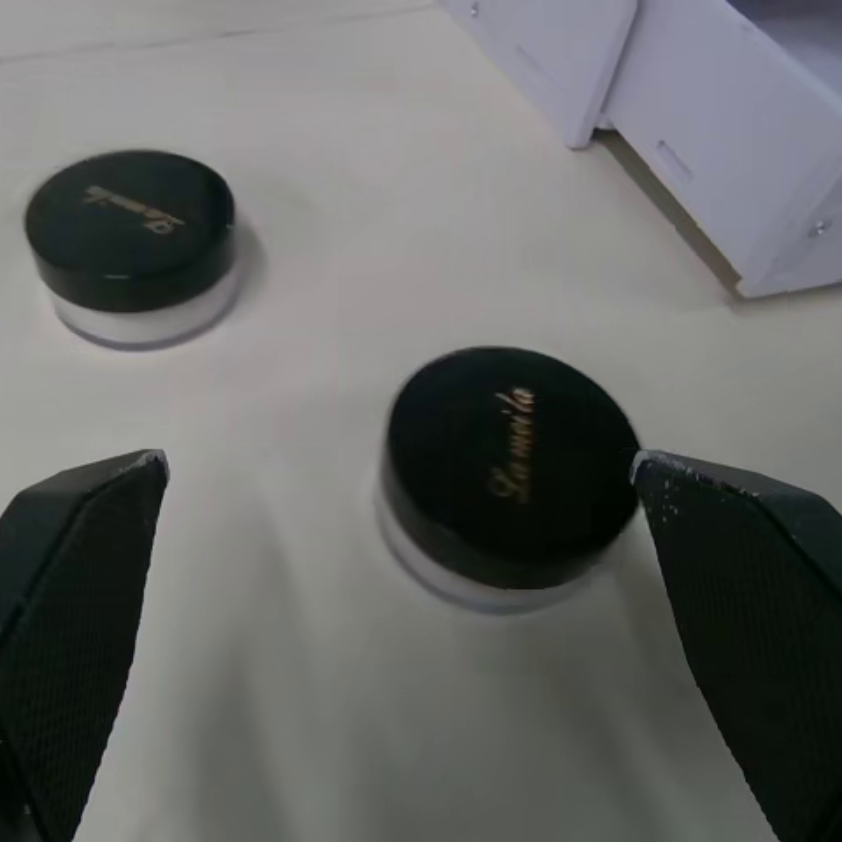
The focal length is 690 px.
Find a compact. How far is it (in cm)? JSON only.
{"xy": [130, 228], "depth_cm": 17.4}
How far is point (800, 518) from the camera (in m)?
0.07
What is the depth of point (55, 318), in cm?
19.0
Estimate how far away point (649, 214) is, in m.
0.23
